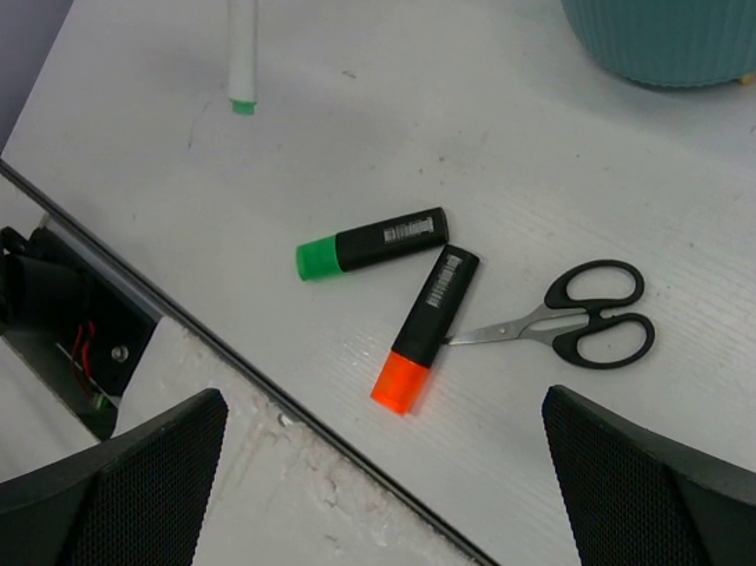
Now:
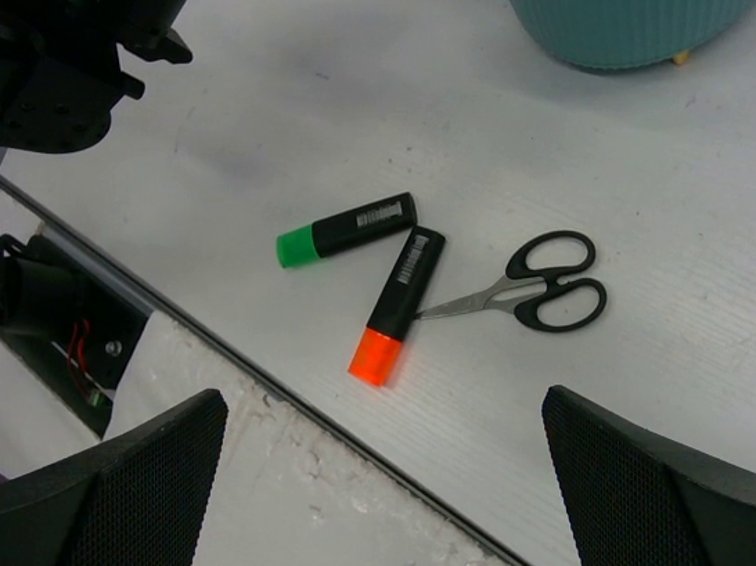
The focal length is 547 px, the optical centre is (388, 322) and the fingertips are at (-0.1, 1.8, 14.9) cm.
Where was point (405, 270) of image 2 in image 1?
[435, 292]
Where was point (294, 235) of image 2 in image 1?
[315, 246]
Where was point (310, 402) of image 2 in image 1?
[328, 423]
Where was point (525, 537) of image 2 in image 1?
out of view
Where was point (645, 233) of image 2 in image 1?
[700, 267]
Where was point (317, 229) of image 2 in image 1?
[341, 240]
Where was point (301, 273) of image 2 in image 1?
[321, 287]
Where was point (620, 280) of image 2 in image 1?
[669, 317]
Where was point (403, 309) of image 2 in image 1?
[431, 333]
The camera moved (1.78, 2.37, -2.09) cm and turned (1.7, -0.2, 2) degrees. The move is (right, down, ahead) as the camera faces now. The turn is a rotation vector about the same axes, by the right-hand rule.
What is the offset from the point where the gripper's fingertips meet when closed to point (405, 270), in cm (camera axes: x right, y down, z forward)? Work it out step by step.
Same point in image 1: (435, 292)
Lens distortion: small
Without the rotation = (435, 292) rotated by (-1.7, 0.2, -2) degrees = (436, 307)
Shift in y = 307 - 270 = 37 px
Pixels from centre = 307 - 322 = -15 px
Depth = (focal length * move down - pixels from centre * move ahead) / shift = (547 * 2.37 - (-15) * (-2.09)) / 37 = (1296.39 - 31.35) / 37 = 1265.04 / 37 = 34.2 cm
Right of the camera = (x - centre x) * depth / focal length = (405 - 388) * 34.2 / 547 = 1.1 cm
Down from the camera = (y - centre y) * depth / focal length = (270 - 322) * 34.2 / 547 = -3.3 cm
Offset = (right, down, depth) - fingertips = (1.1, -3.3, 34.2) - (-0.1, 1.8, 14.9) = (1.2, -5.1, 19.3) cm
Between the fingers? no
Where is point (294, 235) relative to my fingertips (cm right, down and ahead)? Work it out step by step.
Same point in image 1: (315, 246)
Lens distortion: small
Without the rotation = (315, 246) rotated by (-1.7, 0.2, -2) degrees = (315, 265)
Shift in y = 265 - 235 = 30 px
Pixels from centre = 265 - 322 = -57 px
Depth = (focal length * move down - pixels from centre * move ahead) / shift = (547 * 2.37 - (-57) * (-2.09)) / 30 = (1296.39 - 119.13) / 30 = 1177.26 / 30 = 39.2 cm
Right of the camera = (x - centre x) * depth / focal length = (294 - 388) * 39.2 / 547 = -6.7 cm
Down from the camera = (y - centre y) * depth / focal length = (235 - 322) * 39.2 / 547 = -6.2 cm
Offset = (right, down, depth) - fingertips = (-6.7, -6.2, 39.2) - (-0.1, 1.8, 14.9) = (-6.6, -8.0, 24.3) cm
Between the fingers? no
